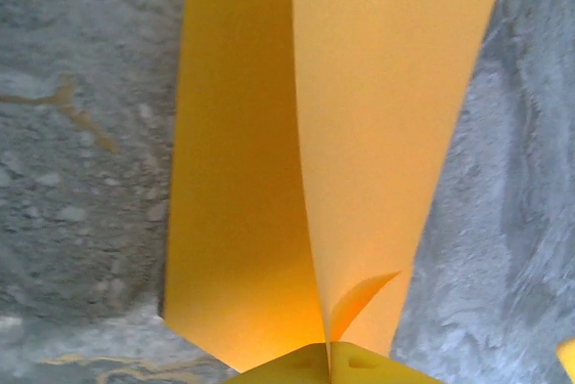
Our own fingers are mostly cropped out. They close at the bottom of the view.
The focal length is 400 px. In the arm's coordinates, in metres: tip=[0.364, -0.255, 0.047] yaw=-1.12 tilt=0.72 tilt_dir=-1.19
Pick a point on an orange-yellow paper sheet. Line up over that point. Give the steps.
Orange-yellow paper sheet: pixel (324, 76)
Going straight down, the gripper lands at: (266, 310)
Gap right in the image ≈ 0.021 m
Gap up in the image ≈ 0.060 m
Image right, in the arm's axes = (cos(yaw), sin(yaw)) = (cos(-1.12), sin(-1.12)) = (0.436, -0.900)
Image up, in the arm's axes = (-sin(yaw), cos(yaw)) = (0.900, 0.436)
Move = gap right * image right + gap up * image up = 0.021 * (0.436, -0.900) + 0.060 * (0.900, 0.436) = (0.063, 0.007) m
New position = tip + move = (0.364, -0.255) + (0.063, 0.007) = (0.427, -0.248) m
Distance to move = sqrt(0.063^2 + 0.007^2) = 0.063 m
Lined up before moving (within 0.02 m)? 0.063 >= 0.02, so no
